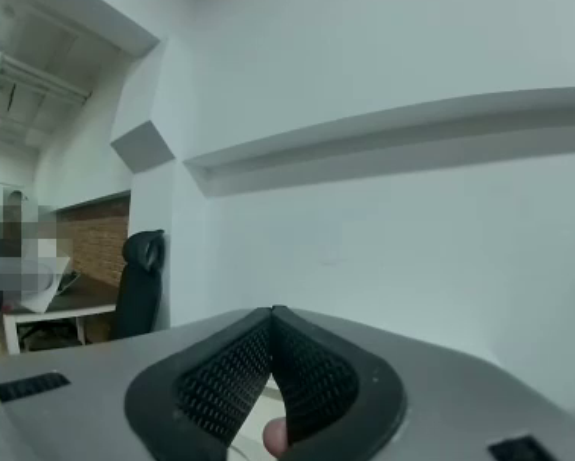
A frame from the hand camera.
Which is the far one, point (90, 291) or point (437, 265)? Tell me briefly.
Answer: I'd go with point (90, 291).
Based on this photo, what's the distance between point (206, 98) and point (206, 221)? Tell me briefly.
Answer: 56.4 cm
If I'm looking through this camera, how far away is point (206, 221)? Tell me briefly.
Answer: Point (206, 221) sits about 103.6 cm away.
